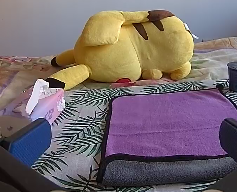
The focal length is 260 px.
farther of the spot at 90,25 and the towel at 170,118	the spot at 90,25
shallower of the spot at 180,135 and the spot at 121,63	the spot at 180,135
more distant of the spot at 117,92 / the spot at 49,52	the spot at 49,52
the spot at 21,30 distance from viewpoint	71.6in
